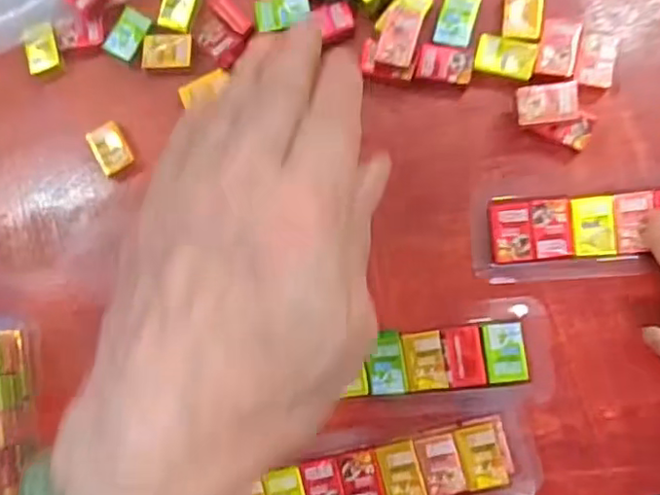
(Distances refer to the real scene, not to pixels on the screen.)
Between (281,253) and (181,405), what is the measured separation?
1.82 inches

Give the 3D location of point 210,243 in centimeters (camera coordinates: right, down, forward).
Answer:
(-3.2, -0.1, 15.6)

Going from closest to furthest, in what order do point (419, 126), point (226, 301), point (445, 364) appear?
point (226, 301)
point (445, 364)
point (419, 126)

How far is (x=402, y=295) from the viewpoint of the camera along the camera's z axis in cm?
27.9

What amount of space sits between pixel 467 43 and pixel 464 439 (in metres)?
0.179

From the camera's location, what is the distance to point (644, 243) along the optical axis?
0.870 ft

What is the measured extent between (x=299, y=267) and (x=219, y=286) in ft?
0.070

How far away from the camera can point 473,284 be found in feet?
0.907

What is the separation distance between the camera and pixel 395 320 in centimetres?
27.4

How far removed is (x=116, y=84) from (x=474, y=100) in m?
0.179

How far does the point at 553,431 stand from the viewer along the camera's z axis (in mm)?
267

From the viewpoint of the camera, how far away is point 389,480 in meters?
0.250

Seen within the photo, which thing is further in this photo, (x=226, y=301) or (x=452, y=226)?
(x=452, y=226)

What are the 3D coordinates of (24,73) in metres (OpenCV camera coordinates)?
(-0.161, -0.091, 0.307)

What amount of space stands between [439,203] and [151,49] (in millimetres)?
162

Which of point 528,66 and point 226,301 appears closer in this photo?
point 226,301

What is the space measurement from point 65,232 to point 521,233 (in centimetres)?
22.1

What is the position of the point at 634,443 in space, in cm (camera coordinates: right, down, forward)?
(13.1, 8.6, 26.3)

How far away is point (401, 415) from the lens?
27.0cm

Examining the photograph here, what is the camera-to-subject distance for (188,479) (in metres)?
0.141

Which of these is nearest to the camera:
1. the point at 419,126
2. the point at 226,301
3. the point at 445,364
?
the point at 226,301

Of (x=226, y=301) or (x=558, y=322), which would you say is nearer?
(x=226, y=301)

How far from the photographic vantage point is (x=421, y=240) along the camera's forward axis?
0.286 metres
